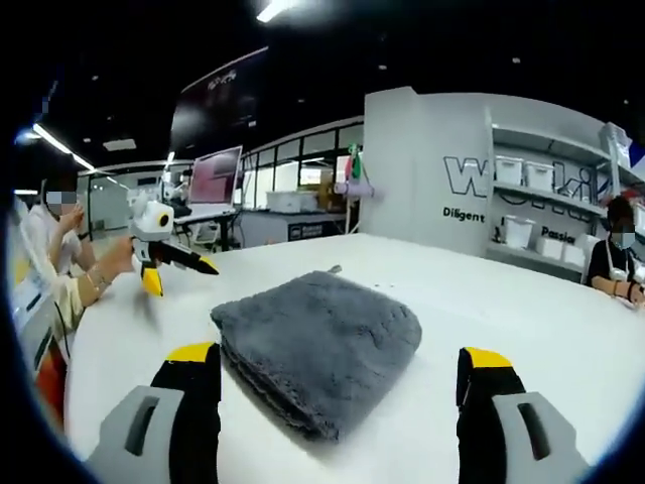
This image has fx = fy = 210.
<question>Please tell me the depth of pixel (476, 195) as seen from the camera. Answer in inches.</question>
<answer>80.3in.</answer>
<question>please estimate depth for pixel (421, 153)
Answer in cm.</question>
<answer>233.9cm.</answer>
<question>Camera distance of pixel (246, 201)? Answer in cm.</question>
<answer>605.0cm.</answer>
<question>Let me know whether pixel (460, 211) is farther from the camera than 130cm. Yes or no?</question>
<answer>Yes.</answer>
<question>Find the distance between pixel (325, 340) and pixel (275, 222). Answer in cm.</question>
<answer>231.5cm.</answer>
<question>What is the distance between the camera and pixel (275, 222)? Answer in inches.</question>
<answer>92.6in.</answer>
